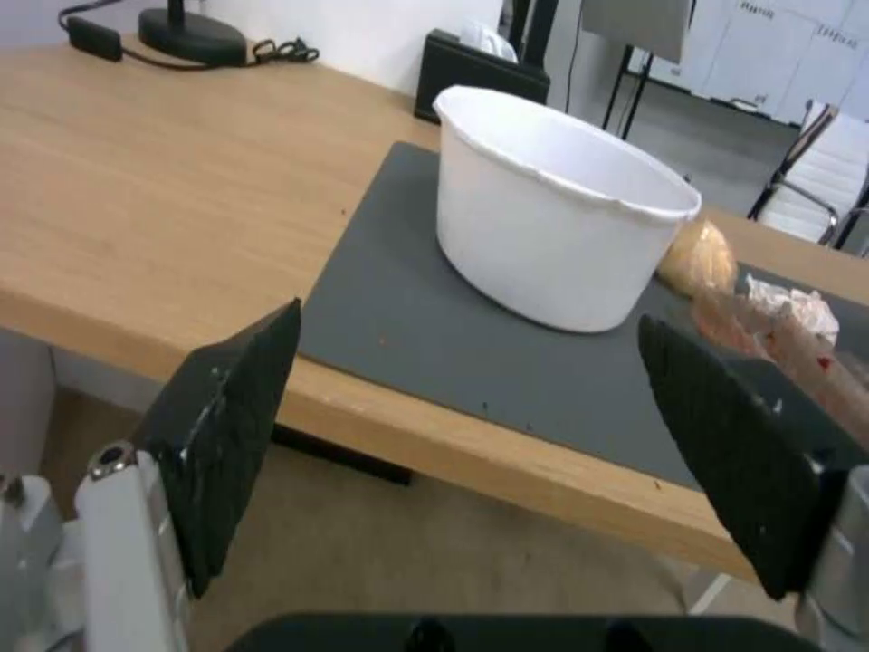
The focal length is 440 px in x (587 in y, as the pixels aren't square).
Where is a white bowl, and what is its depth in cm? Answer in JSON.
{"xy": [559, 218], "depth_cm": 31.2}
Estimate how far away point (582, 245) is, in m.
0.32
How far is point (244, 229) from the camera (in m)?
0.36
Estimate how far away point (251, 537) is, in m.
1.02
